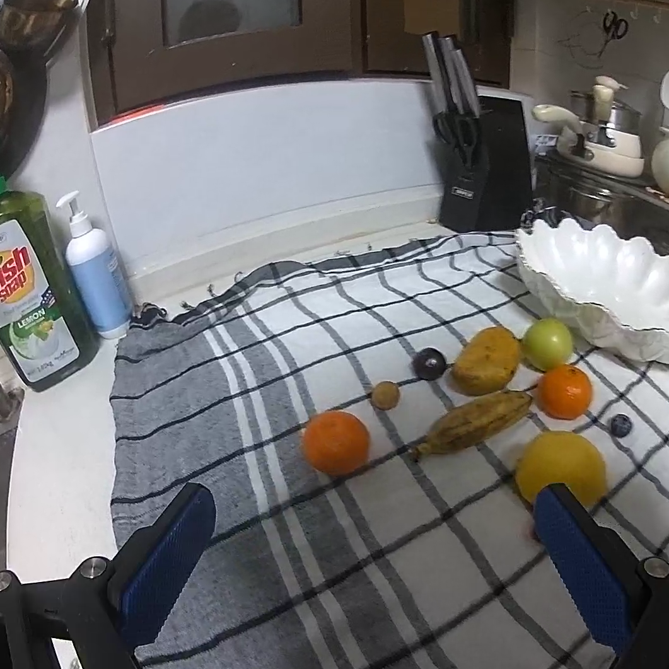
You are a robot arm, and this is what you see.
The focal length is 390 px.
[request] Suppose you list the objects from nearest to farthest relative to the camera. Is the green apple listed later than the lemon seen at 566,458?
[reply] yes
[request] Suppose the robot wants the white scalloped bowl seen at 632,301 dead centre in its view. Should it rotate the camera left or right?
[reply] right
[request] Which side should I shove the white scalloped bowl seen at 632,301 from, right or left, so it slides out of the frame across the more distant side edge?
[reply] right
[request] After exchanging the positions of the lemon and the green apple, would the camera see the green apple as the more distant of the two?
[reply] no
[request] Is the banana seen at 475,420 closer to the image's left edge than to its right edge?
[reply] no
